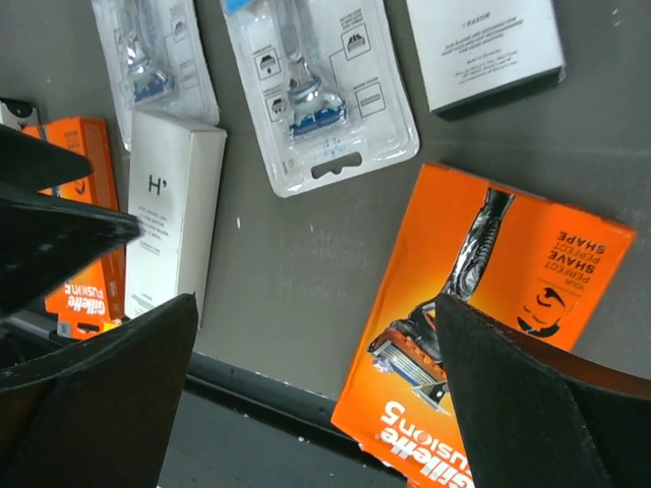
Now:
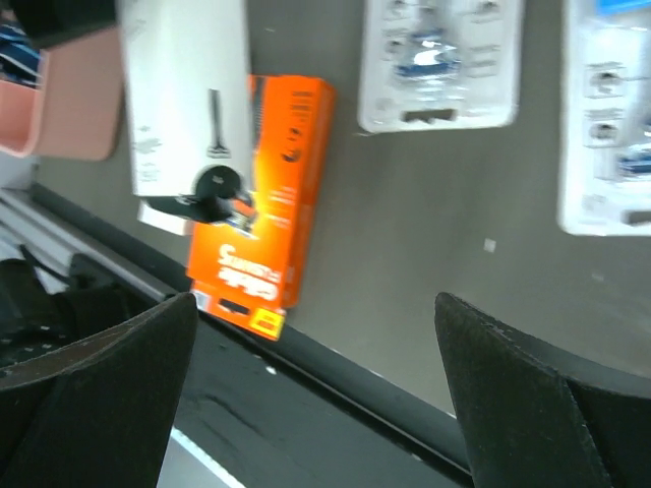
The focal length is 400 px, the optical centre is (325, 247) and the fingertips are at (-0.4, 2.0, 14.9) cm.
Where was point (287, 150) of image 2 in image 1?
[77, 185]
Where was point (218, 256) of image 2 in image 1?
[64, 288]
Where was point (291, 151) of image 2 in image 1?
[80, 185]
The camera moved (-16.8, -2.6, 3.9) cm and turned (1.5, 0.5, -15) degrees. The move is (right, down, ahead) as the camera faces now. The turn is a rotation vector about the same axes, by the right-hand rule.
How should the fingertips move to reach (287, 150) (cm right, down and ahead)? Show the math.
Same point in image 1: (77, 185)
Lens distortion: small
With the camera's turn undone = (77, 185) rotated by (-1.5, -0.5, 15) degrees = (97, 133)
Shift in x = 97 − 287 = -190 px
Pixels from centre = 97 − 325 = -228 px
Depth = (focal length × move right − pixels from centre × move ahead) / shift = (400 × (-16.8) − (-228) × 3.9) / (-190) = (-6720 − (-889.2)) / (-190) = -5830.8 / (-190) = 30.7 cm
Right of the camera = (x − centre x) × depth / focal length = (287 − 325) × 30.7 / 400 = -2.9 cm
Down from the camera = (y − centre y) × depth / focal length = (150 − 247) × 30.7 / 400 = -7.4 cm
Offset = (right, down, depth) − fingertips = (-2.9, -7.4, 30.7) − (-0.4, 2.0, 14.9) = (-2.5, -9.4, 15.8) cm
Between the fingers? no
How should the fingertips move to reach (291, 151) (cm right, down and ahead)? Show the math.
Same point in image 1: (80, 185)
Lens distortion: small
With the camera's turn undone = (80, 185) rotated by (-1.5, -0.5, 15) degrees = (100, 134)
Shift in x = 100 − 291 = -191 px
Pixels from centre = 100 − 325 = -225 px
Depth = (focal length × move right − pixels from centre × move ahead) / shift = (400 × (-16.8) − (-225) × 3.9) / (-191) = (-6720 − (-877.5)) / (-191) = -5842.5 / (-191) = 30.6 cm
Right of the camera = (x − centre x) × depth / focal length = (291 − 325) × 30.6 / 400 = -2.6 cm
Down from the camera = (y − centre y) × depth / focal length = (151 − 247) × 30.6 / 400 = -7.3 cm
Offset = (right, down, depth) − fingertips = (-2.6, -7.3, 30.6) − (-0.4, 2.0, 14.9) = (-2.2, -9.3, 15.7) cm
Between the fingers? no
